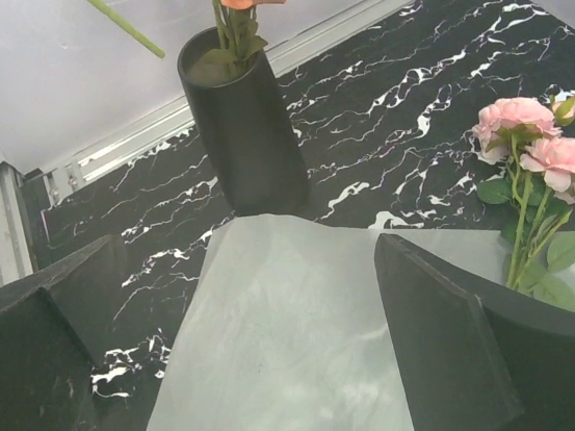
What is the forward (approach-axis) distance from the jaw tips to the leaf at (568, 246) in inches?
around 5.5 inches
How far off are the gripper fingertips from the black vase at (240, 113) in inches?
around 9.3 inches
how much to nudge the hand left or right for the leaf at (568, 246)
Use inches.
11.7 inches to the right
